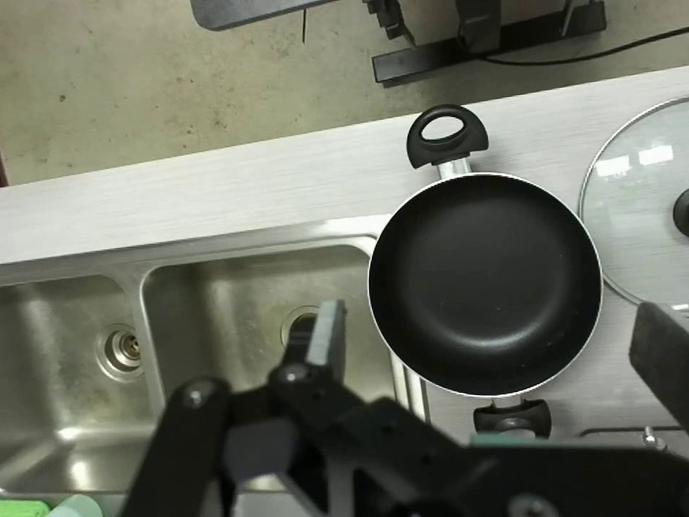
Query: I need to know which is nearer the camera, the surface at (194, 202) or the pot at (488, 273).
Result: The pot at (488, 273) is closer to the camera.
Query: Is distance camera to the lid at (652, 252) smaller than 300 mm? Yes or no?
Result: no
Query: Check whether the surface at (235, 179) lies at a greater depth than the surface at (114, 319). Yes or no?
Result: no
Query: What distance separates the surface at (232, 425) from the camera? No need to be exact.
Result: Maybe 105 mm.
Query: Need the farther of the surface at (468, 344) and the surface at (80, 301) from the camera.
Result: The surface at (80, 301) lies farther out.
